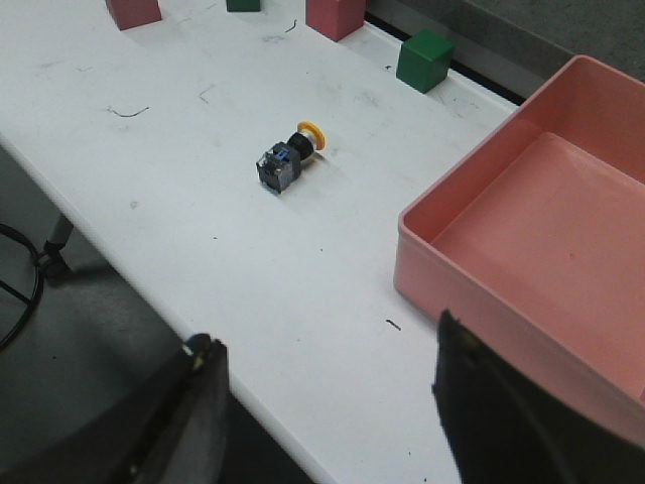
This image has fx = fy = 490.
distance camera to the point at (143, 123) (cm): 58
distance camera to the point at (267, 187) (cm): 54
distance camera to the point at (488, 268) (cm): 48
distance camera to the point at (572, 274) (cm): 48
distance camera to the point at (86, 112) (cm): 59
